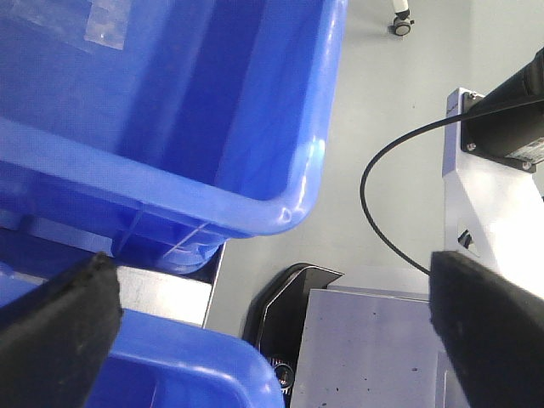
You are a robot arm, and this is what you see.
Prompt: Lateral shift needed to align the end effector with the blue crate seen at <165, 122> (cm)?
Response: 9.0 centimetres left

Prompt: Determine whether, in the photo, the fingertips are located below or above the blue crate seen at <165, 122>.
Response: below

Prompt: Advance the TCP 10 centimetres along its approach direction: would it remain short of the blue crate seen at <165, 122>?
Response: yes

